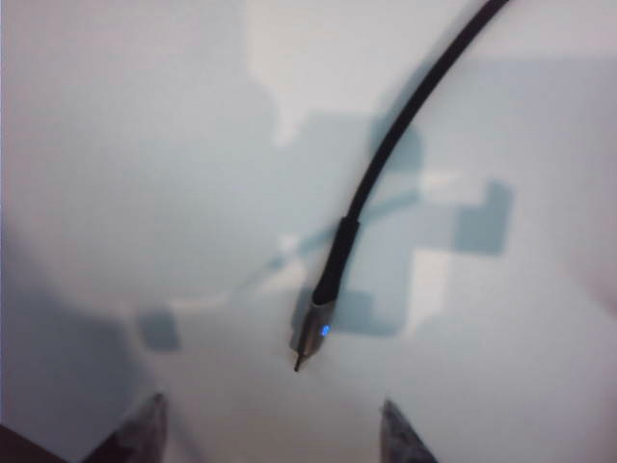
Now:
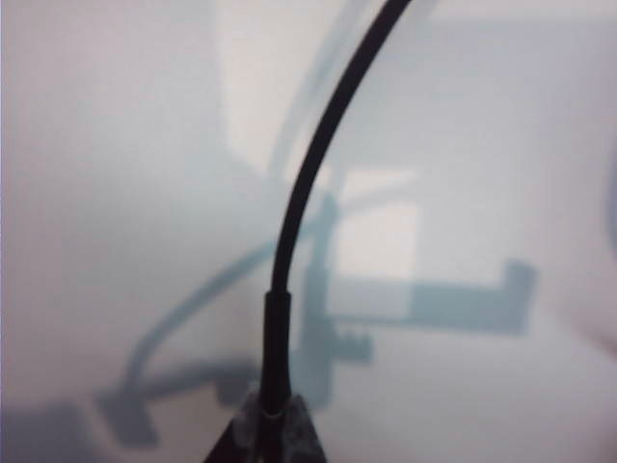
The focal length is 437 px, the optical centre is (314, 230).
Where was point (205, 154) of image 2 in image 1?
[299, 109]
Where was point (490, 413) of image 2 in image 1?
[500, 351]
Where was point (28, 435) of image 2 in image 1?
[111, 333]
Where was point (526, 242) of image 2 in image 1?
[549, 208]
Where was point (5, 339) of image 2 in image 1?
[108, 247]
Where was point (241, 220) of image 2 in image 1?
[319, 166]
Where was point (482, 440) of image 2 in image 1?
[490, 375]
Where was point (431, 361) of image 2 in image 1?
[457, 301]
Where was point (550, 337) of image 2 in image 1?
[559, 290]
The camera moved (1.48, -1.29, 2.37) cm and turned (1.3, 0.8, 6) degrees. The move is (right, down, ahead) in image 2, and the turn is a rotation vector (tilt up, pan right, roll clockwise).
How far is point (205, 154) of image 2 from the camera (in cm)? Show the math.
Match in image 1: (299, 109)
Lens distortion: small
With the camera's turn undone = (299, 109) rotated by (-1.3, -0.8, -6) degrees = (281, 122)
Disparity in x = 281 − 205 = 76 px
Pixels from centre = 281 − 314 = -33 px
Depth = (focal length × move right − pixels from centre × move ahead) / disparity = (437 × 1.48 − (-33) × 2.37) / 76 = (646.76 − (-78.21)) / 76 = 724.97 / 76 = 9.5 cm
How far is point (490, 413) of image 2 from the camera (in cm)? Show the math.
Match in image 1: (500, 351)
Lens distortion: small
With the camera's turn undone = (500, 351) rotated by (-1.3, -0.8, -6) degrees = (506, 341)
Disparity in y = 341 − 413 = -72 px
Pixels from centre = 341 − 230 = 111 px
Depth = (focal length × move down − pixels from centre × move ahead) / disparity = (437 × (-1.29) − 111 × 2.37) / (-72) = (-563.73 − 263.07) / (-72) = -826.8 / (-72) = 11.5 cm
